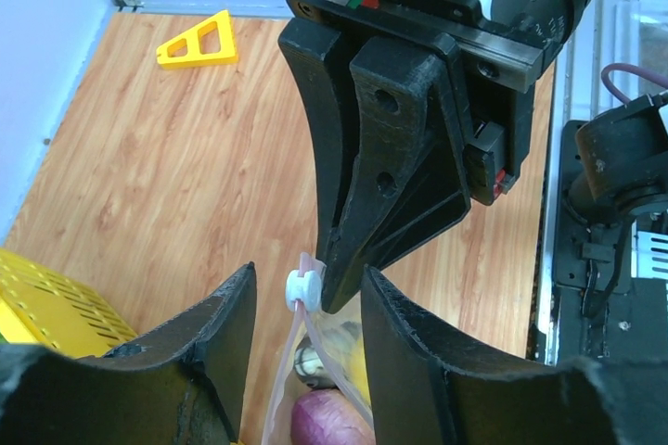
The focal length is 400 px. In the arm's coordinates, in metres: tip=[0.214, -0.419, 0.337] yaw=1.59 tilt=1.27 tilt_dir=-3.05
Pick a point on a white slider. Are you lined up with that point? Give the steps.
White slider: pixel (303, 286)
Spot straight below the gripper: (309, 273)
Gap right in the picture ~ -0.002 m
Gap up in the picture ~ -0.006 m
Picture right, in the arm's axes = (cos(yaw), sin(yaw)) = (cos(1.59), sin(1.59)) = (-0.019, 1.000)
Picture up, in the arm's axes = (-sin(yaw), cos(yaw)) = (-1.000, -0.019)
Move = gap right * picture right + gap up * picture up = -0.002 * (-0.019, 1.000) + (-0.006) * (-1.000, -0.019) = (0.006, -0.002) m
Goal = tip + move = (0.214, -0.419) + (0.006, -0.002) = (0.220, -0.421) m
Length of the move = sqrt(0.006**2 + (-0.002)**2) = 0.006 m
Lined up (within 0.02 m)? 0.006 < 0.02, so yes
